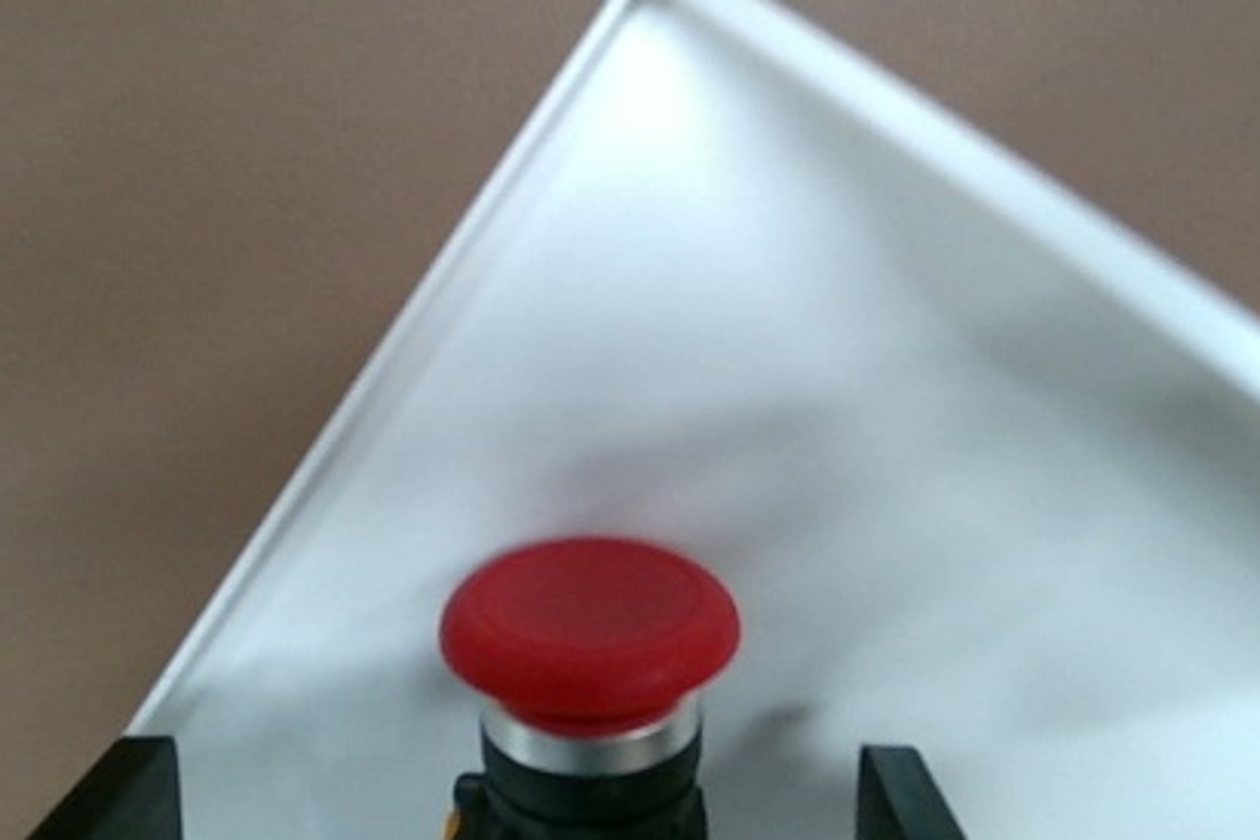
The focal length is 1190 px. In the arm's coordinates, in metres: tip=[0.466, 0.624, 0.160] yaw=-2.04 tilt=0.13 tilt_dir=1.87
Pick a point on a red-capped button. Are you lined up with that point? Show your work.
Red-capped button: pixel (584, 633)
Going straight down, the gripper lands at: (530, 779)
Error right in the image ≈ 0.009 m
Error up in the image ≈ 0.025 m
Image right, in the arm's axes = (cos(yaw), sin(yaw)) = (cos(-2.04), sin(-2.04)) = (-0.452, -0.892)
Image up, in the arm's axes = (-sin(yaw), cos(yaw)) = (0.892, -0.452)
Move = error right × image right + error up × image up = 0.009 × (-0.452, -0.892) + 0.025 × (0.892, -0.452) = (0.018, -0.019) m
Target = tip + move = (0.466, 0.624) + (0.018, -0.019) = (0.484, 0.605) m
Length of the move = √(0.018² + (-0.019)²) = 0.026 m
Lined up (within 0.02 m)? 0.026 ≥ 0.02, so no
